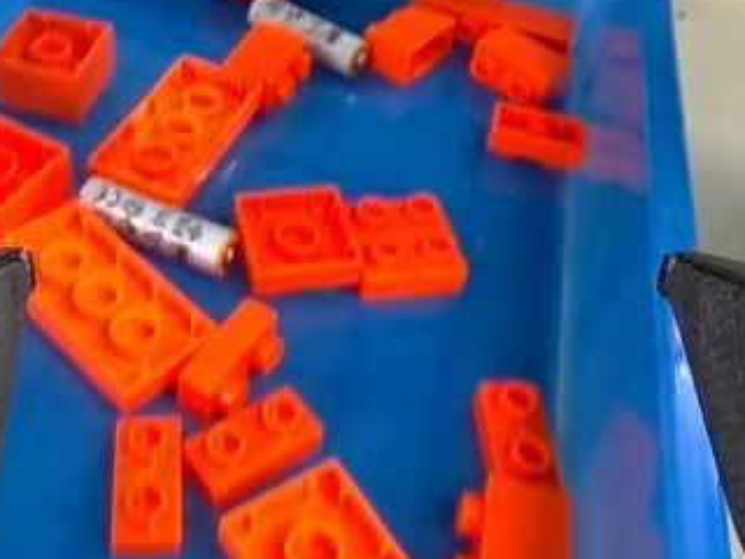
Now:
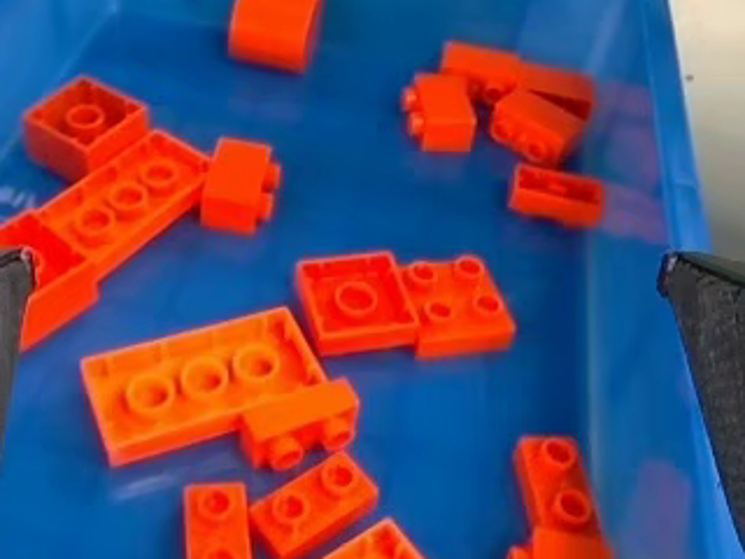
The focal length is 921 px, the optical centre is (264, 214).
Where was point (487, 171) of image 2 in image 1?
[467, 109]
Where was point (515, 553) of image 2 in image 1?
[467, 500]
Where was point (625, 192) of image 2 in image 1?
[608, 133]
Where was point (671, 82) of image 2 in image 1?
[662, 22]
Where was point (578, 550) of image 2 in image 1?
[534, 500]
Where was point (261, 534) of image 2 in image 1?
[194, 471]
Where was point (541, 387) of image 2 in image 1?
[506, 331]
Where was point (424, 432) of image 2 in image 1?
[379, 373]
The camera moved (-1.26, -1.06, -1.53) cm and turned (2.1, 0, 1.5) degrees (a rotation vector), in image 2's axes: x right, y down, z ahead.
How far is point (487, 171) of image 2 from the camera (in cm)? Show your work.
Same point in image 1: (467, 109)
Lens distortion: small
Without the rotation = (467, 109) rotated by (-2.1, 0, -1.5) degrees = (464, 138)
Shift in y = 138 - 171 = -33 px
Pixels from centre = 138 - 214 = -76 px
Depth = (focal length * move down - pixels from centre * move ahead) / shift = (921 * (-1.06) - (-76) * (-1.53)) / (-33) = (-976.26 - 116.28) / (-33) = -1092.54 / (-33) = 33.1 cm
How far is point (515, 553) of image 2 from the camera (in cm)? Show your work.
Same point in image 1: (467, 500)
Lens distortion: small
Without the rotation = (467, 500) rotated by (-2.1, 0, -1.5) degrees = (477, 532)
Shift in x = 477 - 515 = -38 px
Pixels from centre = 477 - 264 = 213 px
Depth = (focal length * move right - pixels from centre * move ahead) / shift = (921 * (-1.26) - 213 * (-1.53)) / (-38) = (-1160.46 - (-325.89)) / (-38) = -834.57 / (-38) = 22.0 cm
